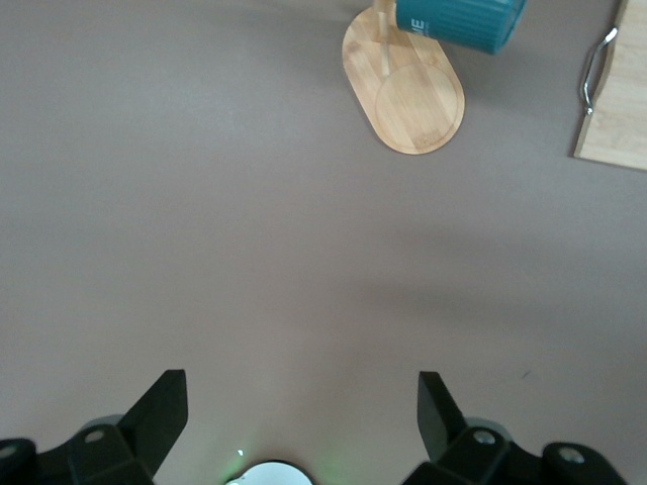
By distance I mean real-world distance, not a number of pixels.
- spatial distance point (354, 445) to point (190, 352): 0.333 m.
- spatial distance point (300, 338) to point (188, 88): 0.432 m.
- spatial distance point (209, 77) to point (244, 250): 0.266 m.
